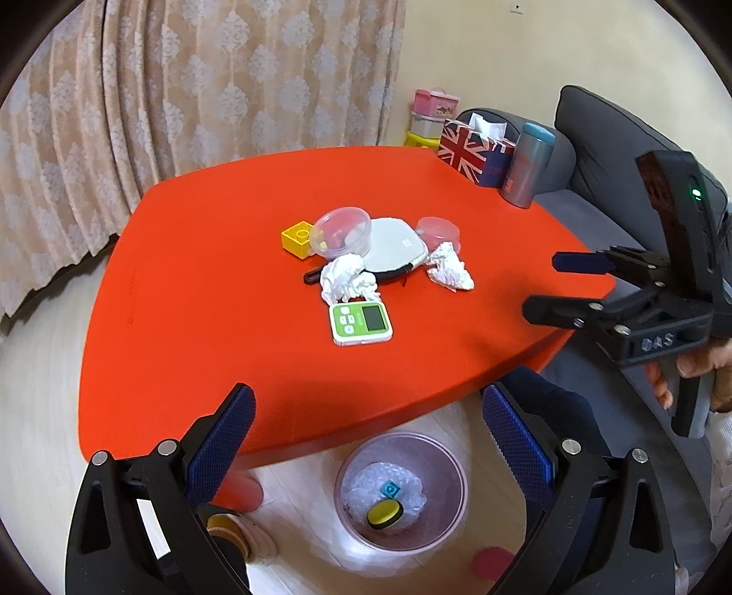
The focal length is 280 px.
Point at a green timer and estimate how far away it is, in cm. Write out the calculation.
Pixel: (357, 323)
Edge pixels: (331, 325), (389, 320)
Apparent span = √((389 − 331)² + (325 − 320)²) = 58 px
Physical span ≈ 4.8 cm
Distance from the camera = focal length × physical span ÷ apparent span = 280 × 4.8 ÷ 58 = 23.2 cm
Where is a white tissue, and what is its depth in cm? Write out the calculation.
Pixel: (448, 271)
Edge pixels: (434, 250), (457, 289)
Apparent span = √((457 − 434)² + (289 − 250)²) = 45 px
Physical span ≈ 4.4 cm
Distance from the camera = focal length × physical span ÷ apparent span = 280 × 4.4 ÷ 45 = 27.4 cm
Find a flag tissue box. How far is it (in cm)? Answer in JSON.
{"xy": [479, 158], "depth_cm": 44.8}
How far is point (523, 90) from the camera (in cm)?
94.5
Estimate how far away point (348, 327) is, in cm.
22.0
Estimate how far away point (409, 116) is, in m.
1.336
